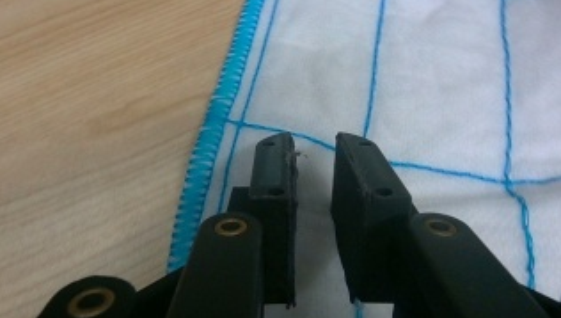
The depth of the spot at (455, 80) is 135 millimeters.
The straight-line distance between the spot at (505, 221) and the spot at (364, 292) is 63 millimeters.
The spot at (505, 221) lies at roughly 116 millimeters from the camera.
